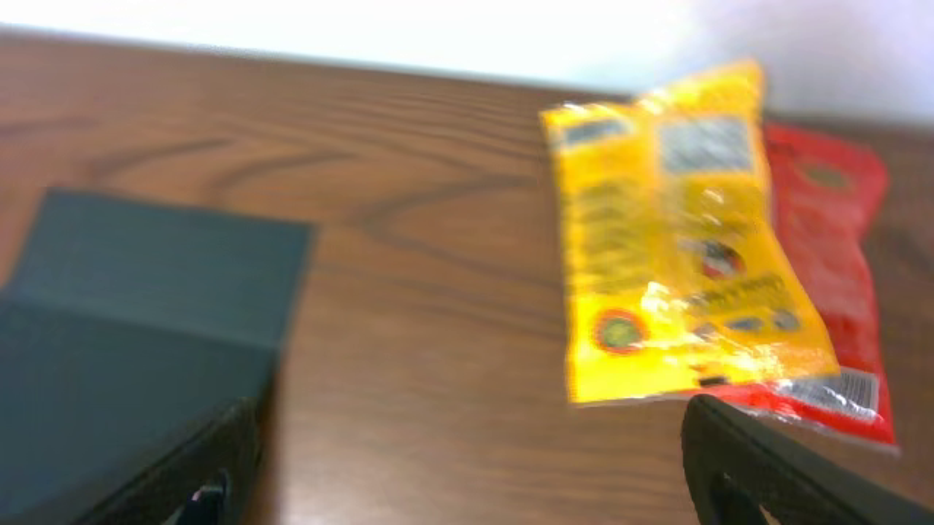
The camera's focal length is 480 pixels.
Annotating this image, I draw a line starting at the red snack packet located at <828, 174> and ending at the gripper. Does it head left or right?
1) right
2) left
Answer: 2)
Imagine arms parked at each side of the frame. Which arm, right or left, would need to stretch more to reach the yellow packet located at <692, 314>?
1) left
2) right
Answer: 1)
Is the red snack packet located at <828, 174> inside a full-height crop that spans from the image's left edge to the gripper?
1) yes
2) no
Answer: 2)
